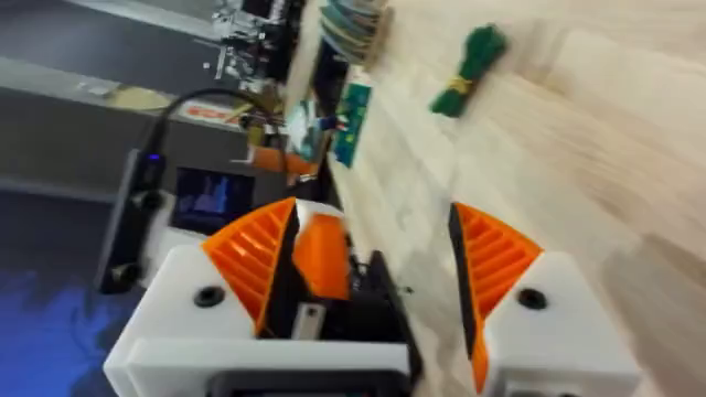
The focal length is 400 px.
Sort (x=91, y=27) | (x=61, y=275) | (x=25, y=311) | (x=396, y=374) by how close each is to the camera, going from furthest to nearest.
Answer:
(x=91, y=27) → (x=61, y=275) → (x=25, y=311) → (x=396, y=374)

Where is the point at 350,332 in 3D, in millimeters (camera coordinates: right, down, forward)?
(-8, 159, 459)

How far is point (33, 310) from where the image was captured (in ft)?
7.998

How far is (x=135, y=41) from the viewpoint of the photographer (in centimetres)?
463.4

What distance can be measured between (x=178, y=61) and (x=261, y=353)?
5362 millimetres

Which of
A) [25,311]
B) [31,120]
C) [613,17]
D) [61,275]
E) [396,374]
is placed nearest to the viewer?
[396,374]

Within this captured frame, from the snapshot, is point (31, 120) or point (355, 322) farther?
point (31, 120)

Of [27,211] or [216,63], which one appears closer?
[27,211]

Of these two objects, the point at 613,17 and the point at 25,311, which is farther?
the point at 25,311

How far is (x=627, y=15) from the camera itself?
0.265 meters

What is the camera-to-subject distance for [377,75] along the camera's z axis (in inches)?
28.83

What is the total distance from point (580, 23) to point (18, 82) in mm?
3880

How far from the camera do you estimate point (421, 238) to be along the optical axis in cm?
47.0

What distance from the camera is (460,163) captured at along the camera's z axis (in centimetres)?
42.1

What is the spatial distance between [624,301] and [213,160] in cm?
352.6

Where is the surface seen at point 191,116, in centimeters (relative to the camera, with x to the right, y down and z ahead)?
(-144.9, -66.7, 351.8)

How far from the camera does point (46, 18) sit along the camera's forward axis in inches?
166.93

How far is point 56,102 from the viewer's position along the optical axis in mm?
3034

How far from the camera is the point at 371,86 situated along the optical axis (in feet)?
2.485

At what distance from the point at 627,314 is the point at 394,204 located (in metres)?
0.352

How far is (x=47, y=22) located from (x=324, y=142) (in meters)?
4.351

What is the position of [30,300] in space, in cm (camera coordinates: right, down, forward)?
(-199.7, 65.9, 246.0)

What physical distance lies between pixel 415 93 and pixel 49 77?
145.89 inches
